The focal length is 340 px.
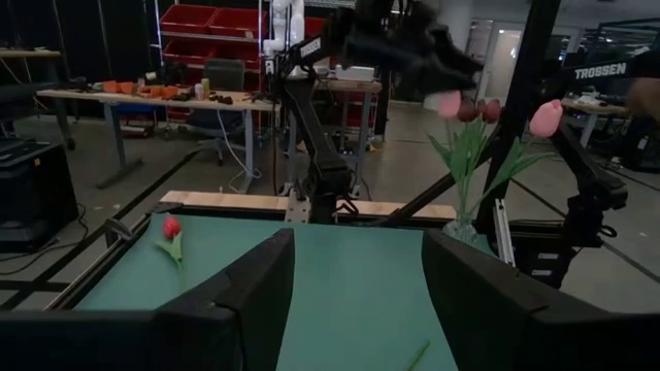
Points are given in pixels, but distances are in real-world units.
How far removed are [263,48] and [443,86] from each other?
250.6cm

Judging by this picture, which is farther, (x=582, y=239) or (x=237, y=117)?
(x=237, y=117)

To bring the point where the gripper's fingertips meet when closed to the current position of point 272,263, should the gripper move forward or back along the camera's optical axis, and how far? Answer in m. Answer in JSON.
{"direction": "back", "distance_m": 0.030}

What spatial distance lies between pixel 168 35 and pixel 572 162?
4.368 metres

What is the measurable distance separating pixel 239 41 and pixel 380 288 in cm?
395.6

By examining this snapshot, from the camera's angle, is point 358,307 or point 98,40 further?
point 98,40

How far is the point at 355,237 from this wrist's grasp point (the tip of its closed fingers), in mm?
603

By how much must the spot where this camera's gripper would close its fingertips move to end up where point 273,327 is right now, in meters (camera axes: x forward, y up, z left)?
(-0.029, -0.015, 0.024)

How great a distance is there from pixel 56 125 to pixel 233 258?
456.2 centimetres

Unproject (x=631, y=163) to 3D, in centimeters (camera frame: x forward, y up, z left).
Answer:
(453.1, 34.6, -410.7)

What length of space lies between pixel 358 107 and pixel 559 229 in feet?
10.040

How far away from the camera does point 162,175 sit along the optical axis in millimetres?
3208

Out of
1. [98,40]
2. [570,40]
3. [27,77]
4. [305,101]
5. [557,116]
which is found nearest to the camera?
[557,116]

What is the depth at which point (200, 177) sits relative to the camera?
3254 mm

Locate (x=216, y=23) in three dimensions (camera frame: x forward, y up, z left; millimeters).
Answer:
(3959, 1977, 1389)

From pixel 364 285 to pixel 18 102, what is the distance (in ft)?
13.972

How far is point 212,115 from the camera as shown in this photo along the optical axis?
3520 mm

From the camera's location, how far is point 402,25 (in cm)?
49.5

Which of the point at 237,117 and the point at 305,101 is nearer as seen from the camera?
the point at 305,101

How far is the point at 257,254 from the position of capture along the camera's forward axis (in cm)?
8.5

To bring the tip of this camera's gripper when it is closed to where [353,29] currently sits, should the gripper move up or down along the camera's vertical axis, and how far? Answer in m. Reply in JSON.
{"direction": "up", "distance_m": 0.268}

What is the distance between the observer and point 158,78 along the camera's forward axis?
307.2 cm

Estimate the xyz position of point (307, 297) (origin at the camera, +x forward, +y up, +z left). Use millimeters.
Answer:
(536, -175, 39)

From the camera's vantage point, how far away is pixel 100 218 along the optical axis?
2409 millimetres

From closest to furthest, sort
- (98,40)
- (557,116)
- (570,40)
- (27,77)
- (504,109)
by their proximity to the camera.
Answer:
(557,116) < (504,109) < (27,77) < (98,40) < (570,40)

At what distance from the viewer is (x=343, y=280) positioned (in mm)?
577

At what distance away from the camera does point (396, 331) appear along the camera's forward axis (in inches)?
19.12
